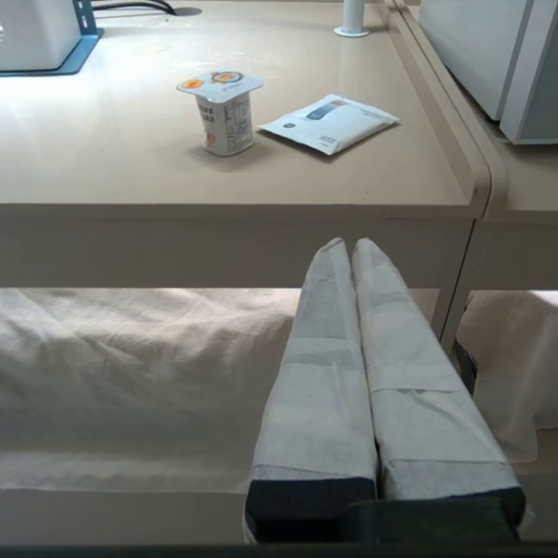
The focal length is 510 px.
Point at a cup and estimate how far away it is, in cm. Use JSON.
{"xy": [222, 111], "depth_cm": 45.2}
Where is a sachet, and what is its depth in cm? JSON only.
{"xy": [329, 123], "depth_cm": 52.6}
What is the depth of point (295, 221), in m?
0.435
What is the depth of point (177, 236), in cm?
44.5
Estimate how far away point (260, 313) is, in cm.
72.5
